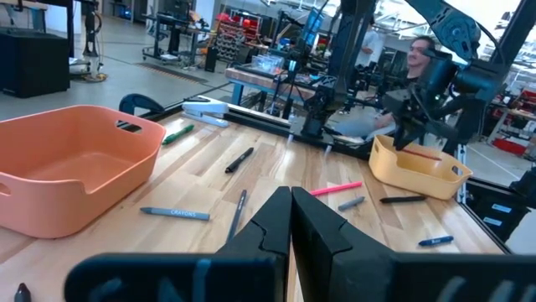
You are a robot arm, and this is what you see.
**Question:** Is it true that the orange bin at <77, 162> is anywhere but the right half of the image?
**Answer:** yes

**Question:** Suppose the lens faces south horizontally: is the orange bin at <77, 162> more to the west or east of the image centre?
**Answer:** east

